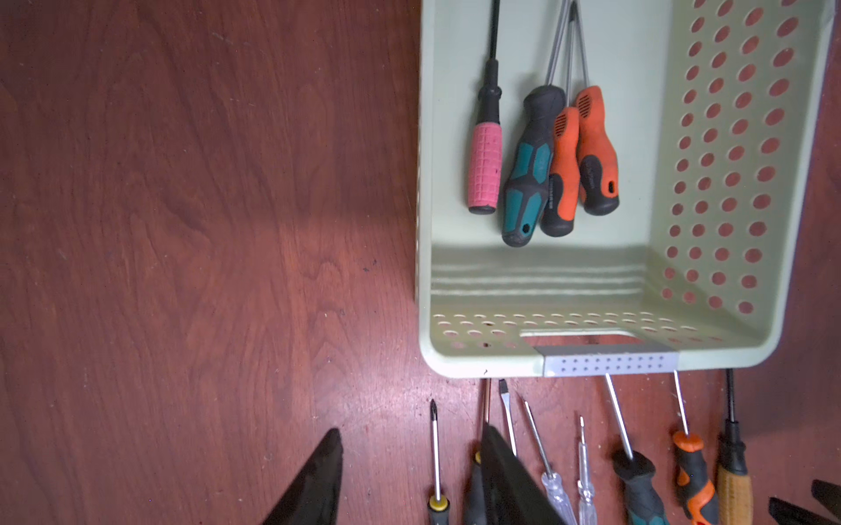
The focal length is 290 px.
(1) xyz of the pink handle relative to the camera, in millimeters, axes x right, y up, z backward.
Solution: 48, 70, -199
